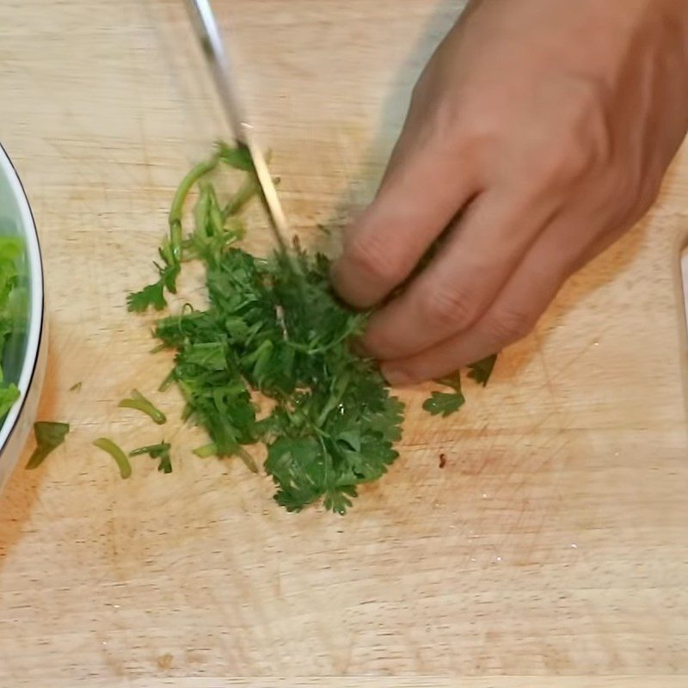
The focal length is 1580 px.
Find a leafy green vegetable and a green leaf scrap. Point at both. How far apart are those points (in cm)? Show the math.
Leafy green vegetable: at (273, 355), depth ~ 52.2 cm
Green leaf scrap: at (46, 440), depth ~ 51.8 cm
Gap across the image ~ 7.9 cm
Depth gap = 52.2 - 51.8 = 0.4 cm
Straight-line distance = sqrt(gap across the image**2 + depth gap**2) = sqrt(7.9**2 + 0.4**2) = 7.9 cm
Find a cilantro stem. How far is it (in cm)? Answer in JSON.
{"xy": [182, 199], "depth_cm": 55.0}
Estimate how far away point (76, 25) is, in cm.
56.9
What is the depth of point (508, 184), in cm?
50.7
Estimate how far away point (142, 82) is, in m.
0.57
